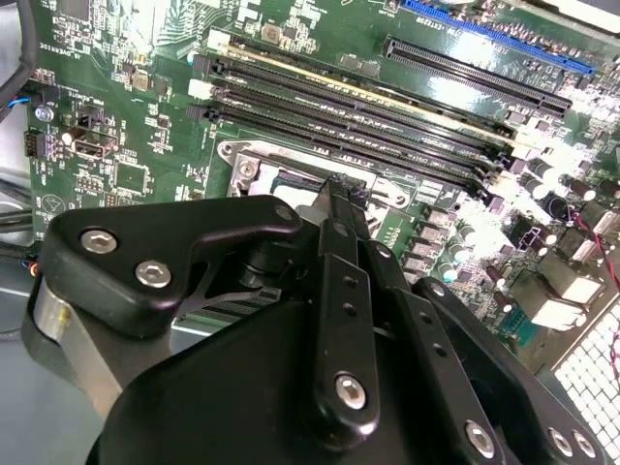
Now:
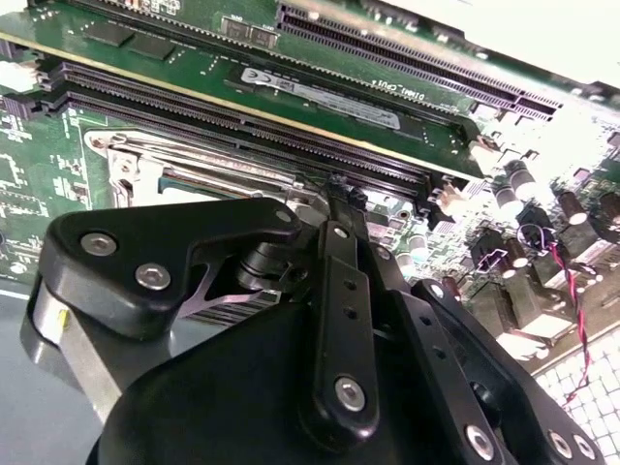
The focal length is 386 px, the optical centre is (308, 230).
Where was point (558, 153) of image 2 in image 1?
[566, 149]
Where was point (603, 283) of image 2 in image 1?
[616, 250]
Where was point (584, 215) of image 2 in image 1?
[593, 193]
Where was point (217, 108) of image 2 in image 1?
[330, 116]
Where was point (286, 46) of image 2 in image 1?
[384, 73]
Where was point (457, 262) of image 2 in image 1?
[498, 250]
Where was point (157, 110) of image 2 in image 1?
[282, 122]
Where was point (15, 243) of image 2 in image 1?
hidden
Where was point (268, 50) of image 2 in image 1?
[371, 78]
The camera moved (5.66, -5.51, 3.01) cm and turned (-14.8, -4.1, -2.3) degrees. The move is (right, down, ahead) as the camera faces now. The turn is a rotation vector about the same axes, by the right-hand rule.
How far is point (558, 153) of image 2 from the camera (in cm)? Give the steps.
Same point in image 1: (566, 149)
Lens distortion: small
Without the rotation = (566, 149) rotated by (14.8, 4.1, 2.3) degrees = (641, 41)
Disparity in y = 41 - 153 = -112 px
Pixels from centre = 41 - 230 = -189 px
Depth = (focal length * move down - pixels from centre * move ahead) / disparity = (386 * (-5.51) - (-189) * 3.01) / (-112) = (-2126.86 - (-568.89)) / (-112) = -1557.97 / (-112) = 13.9 cm
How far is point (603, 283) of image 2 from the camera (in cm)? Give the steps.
Same point in image 1: (616, 250)
Lens distortion: small
Without the rotation = (616, 250) rotated by (14.8, 4.1, 2.3) degrees = (671, 161)
Disparity in y = 161 - 283 = -122 px
Pixels from centre = 161 - 230 = -69 px
Depth = (focal length * move down - pixels from centre * move ahead) / disparity = (386 * (-5.51) - (-69) * 3.01) / (-122) = (-2126.86 - (-207.69)) / (-122) = -1919.17 / (-122) = 15.7 cm
